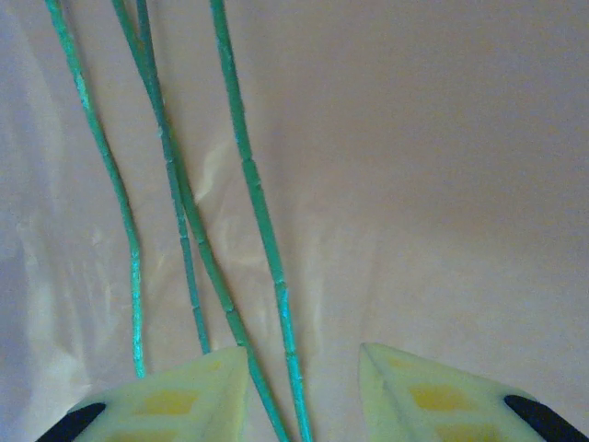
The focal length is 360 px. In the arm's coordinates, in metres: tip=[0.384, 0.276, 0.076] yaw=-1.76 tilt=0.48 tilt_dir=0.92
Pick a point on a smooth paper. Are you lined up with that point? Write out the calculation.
Smooth paper: pixel (442, 183)
Where the gripper would land: (363, 280)
Error right in the image ~ 0.028 m
Error up in the image ~ 0.040 m
Image right, in the arm's axes = (cos(yaw), sin(yaw)) = (cos(-1.76), sin(-1.76)) = (-0.188, -0.982)
Image up, in the arm's axes = (-sin(yaw), cos(yaw)) = (0.982, -0.188)
Move = error right * image right + error up * image up = 0.028 * (-0.188, -0.982) + 0.040 * (0.982, -0.188) = (0.034, -0.035) m
Goal = tip + move = (0.384, 0.276) + (0.034, -0.035) = (0.418, 0.241) m
Distance to move = sqrt(0.034**2 + (-0.035)**2) = 0.049 m
Lined up (within 0.02 m)? 0.049 >= 0.02, so no
